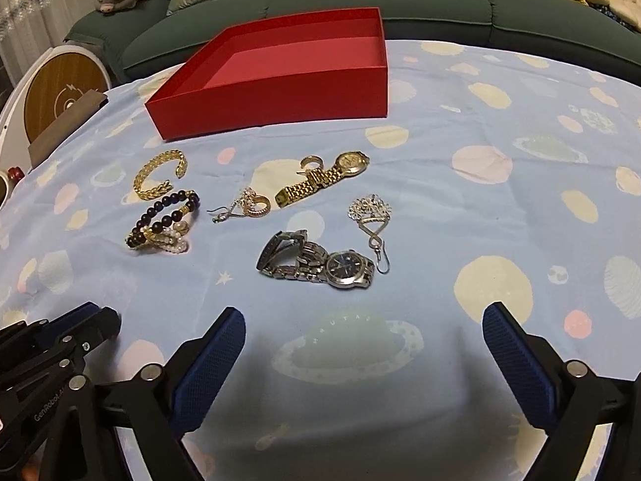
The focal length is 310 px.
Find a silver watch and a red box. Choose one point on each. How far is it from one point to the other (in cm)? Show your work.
Silver watch: at (345, 269), depth ≈ 16.4 cm
Red box: at (255, 81), depth ≈ 22.5 cm
Difference across the image ≈ 16.2 cm
Depth difference = 22.5 - 16.4 = 6.1 cm
Distance = √(difference across the image² + depth difference²) = √(16.2² + 6.1²) = 17.3 cm
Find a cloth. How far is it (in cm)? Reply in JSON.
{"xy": [552, 189], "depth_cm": 19.5}
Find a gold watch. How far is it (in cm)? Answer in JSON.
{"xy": [351, 164], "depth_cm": 21.7}
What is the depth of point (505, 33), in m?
0.729
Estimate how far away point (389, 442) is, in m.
0.109
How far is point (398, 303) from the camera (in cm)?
15.3
